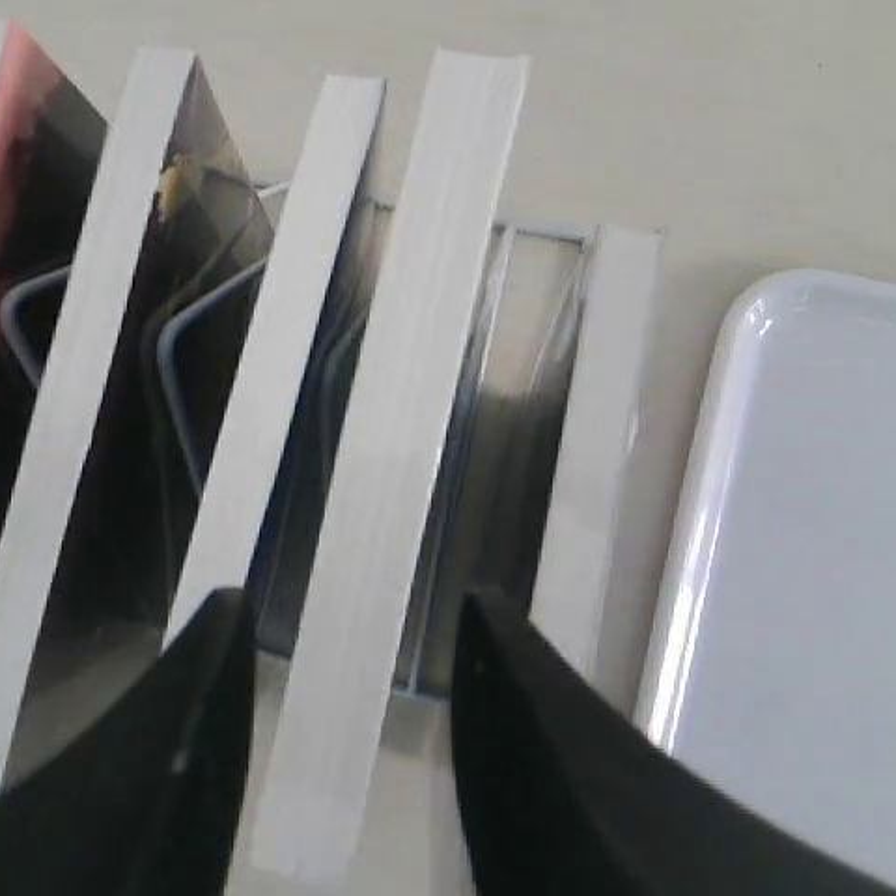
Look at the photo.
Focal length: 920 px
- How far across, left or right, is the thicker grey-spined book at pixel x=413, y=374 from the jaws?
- Lining my fingers up with the thicker grey-spined book at pixel x=413, y=374 takes a sideways move of 1.0 cm to the right.
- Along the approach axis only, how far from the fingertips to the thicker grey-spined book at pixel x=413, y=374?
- Moving straight along its axis, the tool tip reaches the level of the thicker grey-spined book at pixel x=413, y=374 after 5.4 cm.
